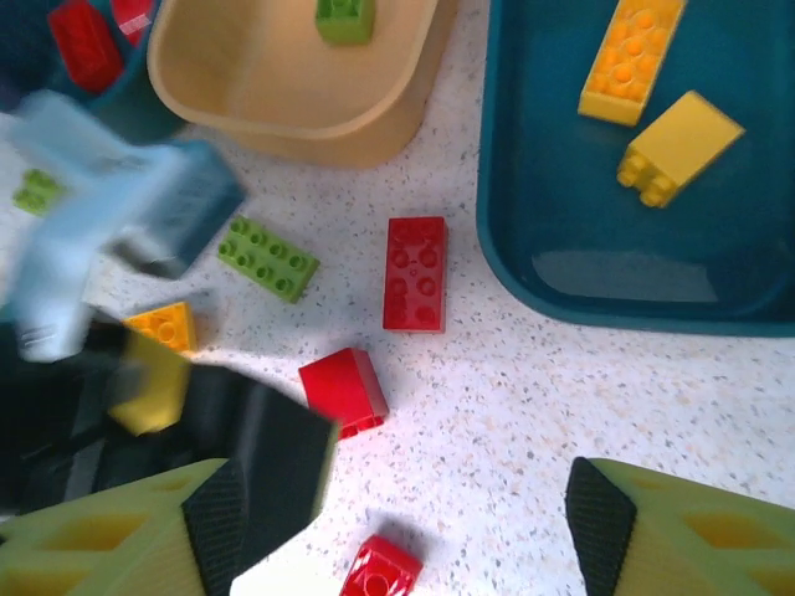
Input: The orange-yellow brick at (616,92) right of hand? Answer yes or no.
Output: yes
Input: Which way across the photo must the green square brick at (250,248) be dragged so that it reaches the orange-yellow brick at (616,92)? Answer right or left.
Output: right
Input: If the gripper moves 0.4 metres straight forward, do its fingertips overshoot the position level with the orange-yellow brick at (616,92)? Answer yes or no.
Output: yes
